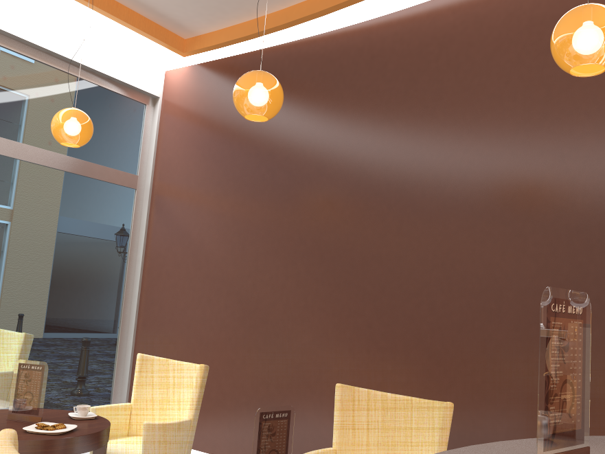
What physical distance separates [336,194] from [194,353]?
2044 millimetres

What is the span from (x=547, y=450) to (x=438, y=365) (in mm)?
2792

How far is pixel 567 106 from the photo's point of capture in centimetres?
363

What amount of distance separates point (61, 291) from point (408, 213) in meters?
3.24

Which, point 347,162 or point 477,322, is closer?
point 477,322

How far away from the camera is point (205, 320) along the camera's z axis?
5624mm

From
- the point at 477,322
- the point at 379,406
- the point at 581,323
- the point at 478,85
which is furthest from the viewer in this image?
the point at 478,85

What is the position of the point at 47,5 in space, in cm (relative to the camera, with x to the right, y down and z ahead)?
(-223, -194, 540)

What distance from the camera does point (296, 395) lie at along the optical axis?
16.0 ft

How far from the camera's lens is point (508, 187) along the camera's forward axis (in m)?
3.87

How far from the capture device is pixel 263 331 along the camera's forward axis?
5.20 meters

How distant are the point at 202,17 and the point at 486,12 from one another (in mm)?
2667

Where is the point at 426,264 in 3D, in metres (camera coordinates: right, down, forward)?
(0.88, 0.27, 4.26)

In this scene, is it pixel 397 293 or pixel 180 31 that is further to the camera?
pixel 180 31

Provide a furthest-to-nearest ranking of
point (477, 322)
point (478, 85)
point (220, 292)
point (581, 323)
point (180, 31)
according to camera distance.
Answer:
1. point (180, 31)
2. point (220, 292)
3. point (478, 85)
4. point (477, 322)
5. point (581, 323)

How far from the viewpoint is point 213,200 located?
5801mm

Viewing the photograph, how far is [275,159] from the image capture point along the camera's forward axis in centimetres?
542

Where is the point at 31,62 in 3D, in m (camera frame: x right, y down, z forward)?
(-2.35, -1.43, 5.38)

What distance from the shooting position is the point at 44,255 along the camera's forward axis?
17.9ft

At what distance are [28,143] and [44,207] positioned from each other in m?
0.56

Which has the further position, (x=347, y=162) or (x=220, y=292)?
(x=220, y=292)

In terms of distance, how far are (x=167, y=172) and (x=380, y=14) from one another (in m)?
2.64

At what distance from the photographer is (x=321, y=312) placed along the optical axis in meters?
4.85
